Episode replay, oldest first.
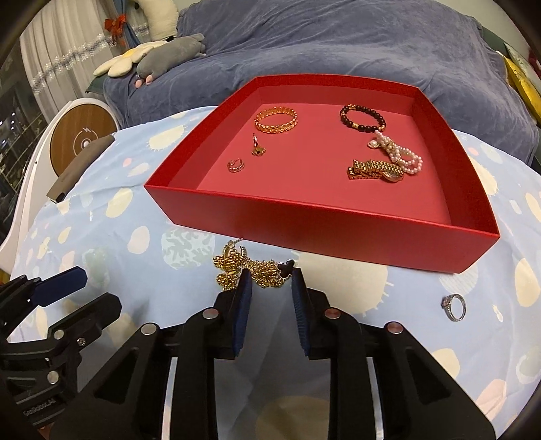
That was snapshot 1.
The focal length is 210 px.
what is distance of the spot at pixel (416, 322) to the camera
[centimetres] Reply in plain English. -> It's roughly 9.4 cm from the lens.
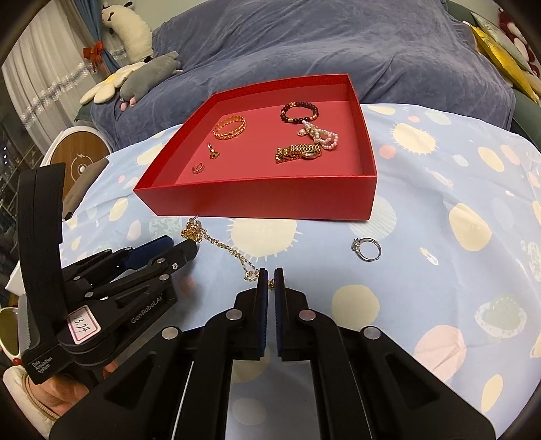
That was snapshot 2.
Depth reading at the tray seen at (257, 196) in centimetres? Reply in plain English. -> The camera is 16.3 cm from the tray seen at (257, 196).
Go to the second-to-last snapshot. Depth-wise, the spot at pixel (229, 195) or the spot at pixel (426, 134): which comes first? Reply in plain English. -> Going with the spot at pixel (229, 195).
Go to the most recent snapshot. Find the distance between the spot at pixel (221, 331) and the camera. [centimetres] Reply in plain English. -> 6.9 cm from the camera.
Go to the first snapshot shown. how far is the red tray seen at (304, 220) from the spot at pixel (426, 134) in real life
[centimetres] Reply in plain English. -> Around 20.2 cm.
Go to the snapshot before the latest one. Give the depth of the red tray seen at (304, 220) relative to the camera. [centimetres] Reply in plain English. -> 10.7 cm or so.
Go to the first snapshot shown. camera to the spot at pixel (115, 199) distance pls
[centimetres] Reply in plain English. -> Somewhere near 21.3 cm.
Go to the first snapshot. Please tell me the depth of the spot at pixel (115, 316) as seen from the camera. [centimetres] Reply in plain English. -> Somewhere near 8.8 cm.
